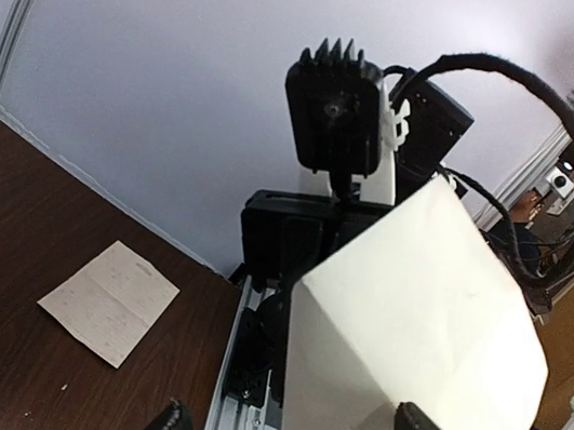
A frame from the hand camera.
Compare the depth of the spot at pixel column 508, row 69 and the spot at pixel column 217, row 165. Which is farther?
Farther: the spot at pixel column 217, row 165
Compare the depth of the envelope at column 421, row 309 and the spot at pixel column 215, row 149. Which is farther?
Farther: the spot at pixel column 215, row 149
Compare the depth of the spot at pixel column 109, row 312 and the spot at pixel column 23, row 294. Which is farther?
Farther: the spot at pixel column 109, row 312
Compare the depth of the spot at pixel column 135, row 225 and the spot at pixel column 377, row 151. Which is farther?
Farther: the spot at pixel column 135, row 225
Kindly provide the distance between the envelope at column 421, row 309 and the spot at pixel column 135, row 225. (in mm)
633 millimeters
The spot at pixel column 109, row 312 to the spot at pixel column 508, row 69, how far, in mm?
I'd say 523 millimeters.
